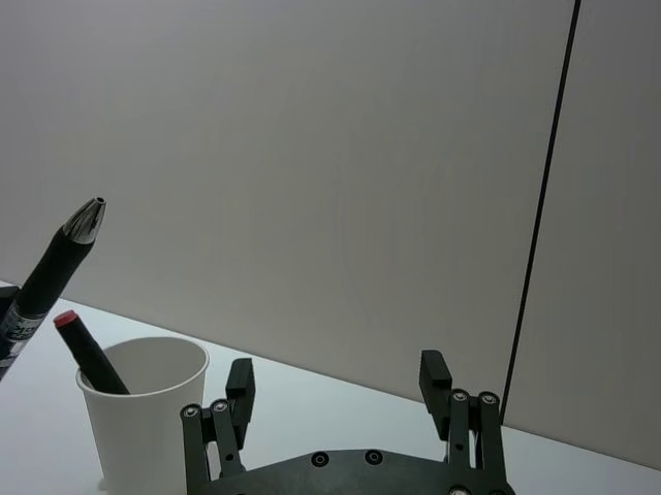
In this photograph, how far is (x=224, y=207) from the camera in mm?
519

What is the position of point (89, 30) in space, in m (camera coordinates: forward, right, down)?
(0.545, -0.324, -0.296)

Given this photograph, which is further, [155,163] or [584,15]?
[155,163]

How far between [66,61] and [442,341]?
633mm

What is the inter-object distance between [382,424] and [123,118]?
514 mm

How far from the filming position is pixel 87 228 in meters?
0.13

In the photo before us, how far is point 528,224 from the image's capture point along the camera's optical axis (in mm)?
383

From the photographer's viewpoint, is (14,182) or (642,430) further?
(14,182)

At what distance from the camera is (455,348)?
43.5 cm

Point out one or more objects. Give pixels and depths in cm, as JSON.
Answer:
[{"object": "pen holder", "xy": [138, 423], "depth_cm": 26.8}]

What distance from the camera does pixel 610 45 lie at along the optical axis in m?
0.33

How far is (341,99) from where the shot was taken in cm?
43.1

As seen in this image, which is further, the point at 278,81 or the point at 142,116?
the point at 142,116

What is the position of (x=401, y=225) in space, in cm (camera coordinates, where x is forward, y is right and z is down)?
(43.3, 7.7, -2.4)

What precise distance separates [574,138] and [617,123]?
0.105ft

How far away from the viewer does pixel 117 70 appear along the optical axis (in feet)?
1.78

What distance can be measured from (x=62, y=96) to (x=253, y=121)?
1.090 ft

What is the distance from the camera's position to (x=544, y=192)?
0.37 metres
